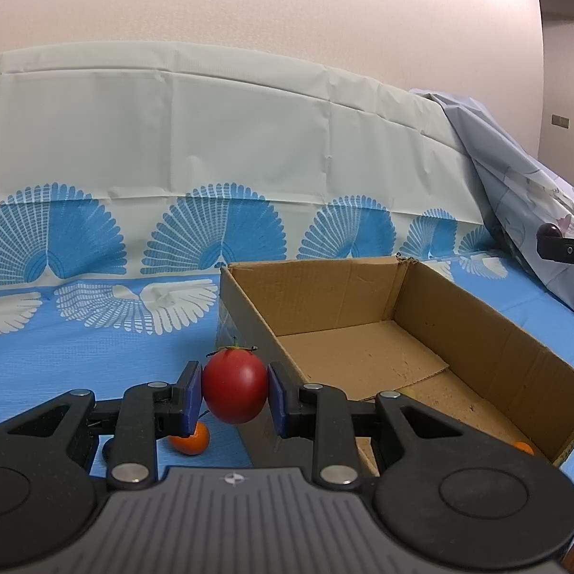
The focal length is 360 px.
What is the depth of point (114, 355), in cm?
42.5
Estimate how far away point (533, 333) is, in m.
0.534
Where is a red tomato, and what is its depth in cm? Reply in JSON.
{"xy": [234, 377], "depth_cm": 13.9}
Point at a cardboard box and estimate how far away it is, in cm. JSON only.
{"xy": [364, 328], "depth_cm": 48.7}
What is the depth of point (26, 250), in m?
0.492
